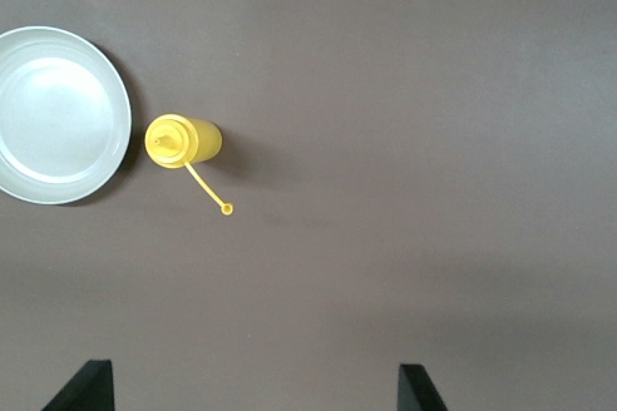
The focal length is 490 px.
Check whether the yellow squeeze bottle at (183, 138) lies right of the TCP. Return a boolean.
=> false
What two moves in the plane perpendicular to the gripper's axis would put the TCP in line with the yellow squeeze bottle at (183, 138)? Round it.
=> left by 3 inches; up by 3 inches
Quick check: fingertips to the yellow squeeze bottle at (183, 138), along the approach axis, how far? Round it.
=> 10 inches
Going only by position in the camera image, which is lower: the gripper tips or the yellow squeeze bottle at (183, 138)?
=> the gripper tips
